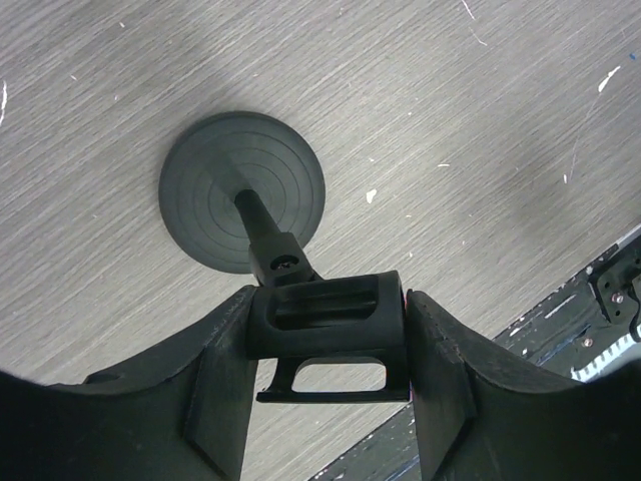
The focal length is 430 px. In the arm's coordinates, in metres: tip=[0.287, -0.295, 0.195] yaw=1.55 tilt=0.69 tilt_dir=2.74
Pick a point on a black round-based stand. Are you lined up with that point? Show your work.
Black round-based stand: at (239, 152)
Where the gripper would land if lowered vertically: (331, 294)
Gap right in the picture ≈ -0.017 m
Gap up in the picture ≈ 0.043 m
Picture right, in the arm's axes = (cos(yaw), sin(yaw)) = (cos(1.55), sin(1.55)) = (0.021, 1.000)
Picture up, in the arm's axes = (-sin(yaw), cos(yaw)) = (-1.000, 0.021)
Move = gap right × picture right + gap up × picture up = -0.017 × (0.021, 1.000) + 0.043 × (-1.000, 0.021) = (-0.043, -0.016) m
Target = tip + move = (0.287, -0.295) + (-0.043, -0.016) = (0.244, -0.311) m
Distance to move = √((-0.043)² + (-0.016)²) = 0.046 m
Lined up (within 0.02 m)? 0.046 ≥ 0.02, so no
